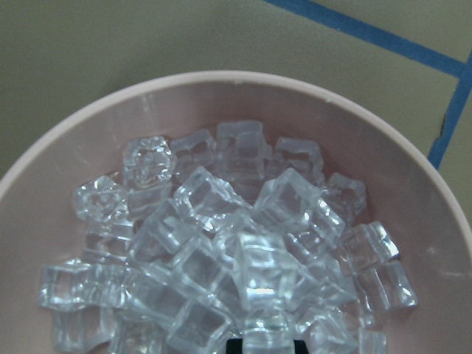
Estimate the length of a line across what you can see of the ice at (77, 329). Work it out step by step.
True span ≈ 2.8 cm
Edge pixels: (53, 330), (113, 329)
Span in the image = sqrt((113 - 53)^2 + (330 - 329)^2) = 60 px
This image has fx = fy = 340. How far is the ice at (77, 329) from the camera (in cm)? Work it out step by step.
Distance from the camera = focal length * true span / span in the image = 340 * 2.8 / 60 = 15.9 cm
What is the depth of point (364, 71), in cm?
21.4
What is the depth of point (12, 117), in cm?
20.8
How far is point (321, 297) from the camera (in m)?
0.171
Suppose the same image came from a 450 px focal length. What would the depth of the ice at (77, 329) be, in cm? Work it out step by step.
Distance from the camera = focal length * true span / span in the image = 450 * 2.8 / 60 = 21.0 cm
